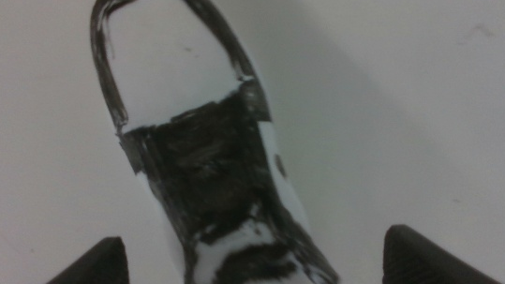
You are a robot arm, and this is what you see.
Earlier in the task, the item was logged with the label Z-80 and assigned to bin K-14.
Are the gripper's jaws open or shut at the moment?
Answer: Open
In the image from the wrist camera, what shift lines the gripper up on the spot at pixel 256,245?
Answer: Left: 2 mm / up: 6 mm
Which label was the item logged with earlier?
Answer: Z-80
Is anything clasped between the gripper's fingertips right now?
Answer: No, nothing appears to be gripped
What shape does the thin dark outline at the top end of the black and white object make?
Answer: A rounded loop, like an arch
